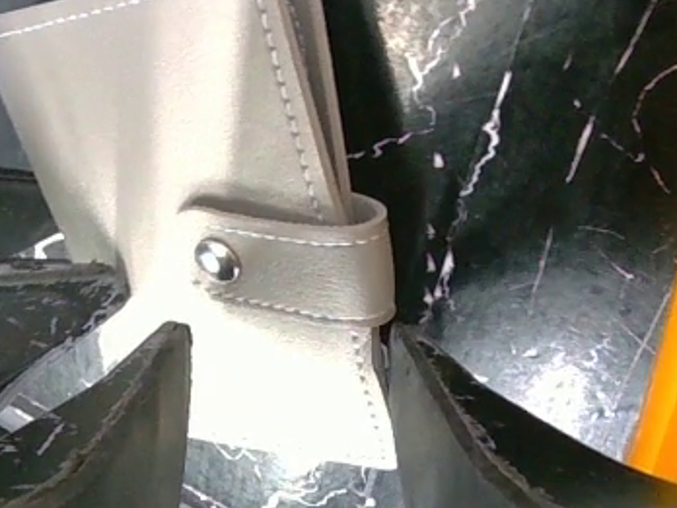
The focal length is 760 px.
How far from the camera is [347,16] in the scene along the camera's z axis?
0.432 ft

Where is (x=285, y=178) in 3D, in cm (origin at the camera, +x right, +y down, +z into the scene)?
(-0.9, -1.3, 13.2)

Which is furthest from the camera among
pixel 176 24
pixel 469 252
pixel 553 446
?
pixel 469 252

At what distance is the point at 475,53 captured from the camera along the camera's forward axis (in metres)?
0.13

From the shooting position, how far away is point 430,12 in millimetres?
125

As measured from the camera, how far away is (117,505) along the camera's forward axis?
0.276ft

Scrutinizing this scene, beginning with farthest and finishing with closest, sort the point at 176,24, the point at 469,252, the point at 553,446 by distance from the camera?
the point at 469,252
the point at 176,24
the point at 553,446

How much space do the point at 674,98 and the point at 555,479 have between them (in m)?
0.07

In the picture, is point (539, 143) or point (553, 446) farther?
point (539, 143)

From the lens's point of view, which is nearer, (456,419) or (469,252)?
(456,419)

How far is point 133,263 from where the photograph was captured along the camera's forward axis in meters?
0.16

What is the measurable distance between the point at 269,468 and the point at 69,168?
0.10 m

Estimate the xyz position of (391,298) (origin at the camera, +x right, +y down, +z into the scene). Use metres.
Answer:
(0.010, 0.008, 0.144)

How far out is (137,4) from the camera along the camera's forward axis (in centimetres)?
12.7

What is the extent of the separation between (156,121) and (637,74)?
81 millimetres

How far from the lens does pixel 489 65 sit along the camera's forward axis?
0.13 metres

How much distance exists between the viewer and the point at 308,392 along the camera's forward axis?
15.8 centimetres

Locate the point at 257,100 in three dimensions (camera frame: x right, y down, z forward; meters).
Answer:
(-0.014, -0.026, 0.126)

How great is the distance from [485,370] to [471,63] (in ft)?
0.21

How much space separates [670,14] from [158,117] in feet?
0.28

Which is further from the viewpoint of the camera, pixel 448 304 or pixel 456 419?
pixel 448 304

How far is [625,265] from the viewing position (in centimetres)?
13.4

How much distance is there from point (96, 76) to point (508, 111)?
0.244 ft
